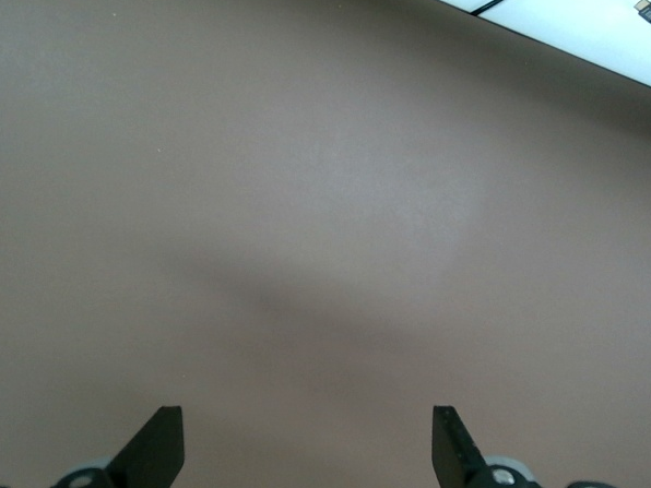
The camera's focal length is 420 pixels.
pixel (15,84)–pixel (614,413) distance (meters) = 0.849
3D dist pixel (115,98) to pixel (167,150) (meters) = 0.089
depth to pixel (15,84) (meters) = 0.528
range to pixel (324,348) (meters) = 0.527
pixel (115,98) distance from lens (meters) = 0.524
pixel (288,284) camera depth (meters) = 0.525
